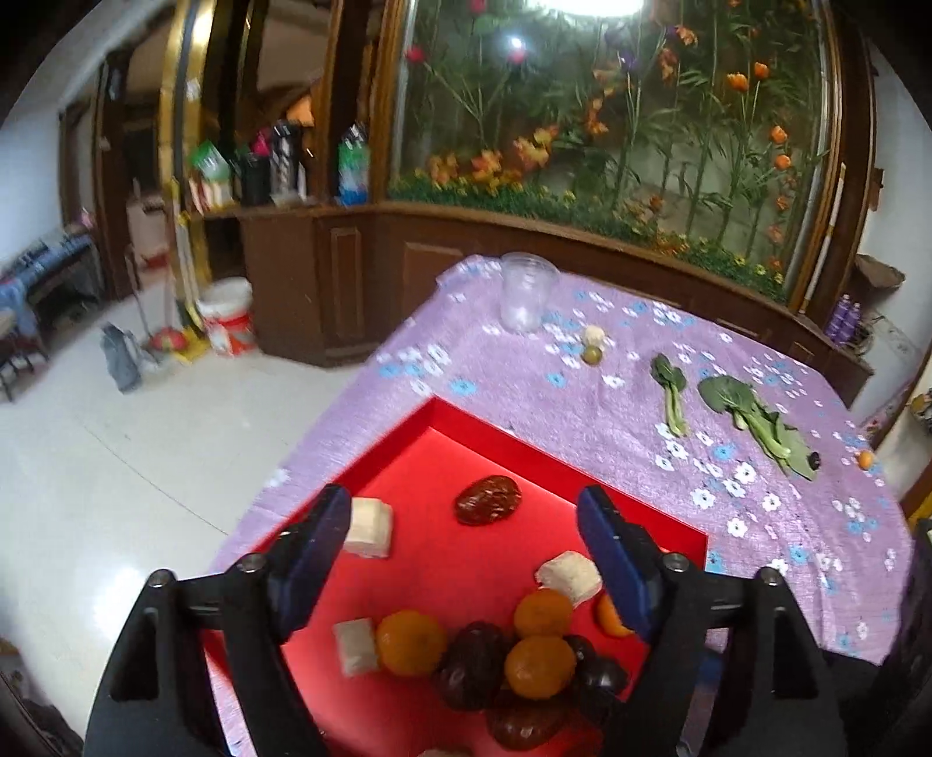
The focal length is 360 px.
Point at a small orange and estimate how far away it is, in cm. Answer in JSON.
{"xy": [545, 613], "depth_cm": 15.6}
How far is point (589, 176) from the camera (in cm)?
107.3
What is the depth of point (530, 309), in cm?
43.4
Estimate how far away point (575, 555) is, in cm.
18.7
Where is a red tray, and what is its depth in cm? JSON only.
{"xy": [451, 571], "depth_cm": 19.8}
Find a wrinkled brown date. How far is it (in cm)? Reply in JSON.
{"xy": [493, 498], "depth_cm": 22.1}
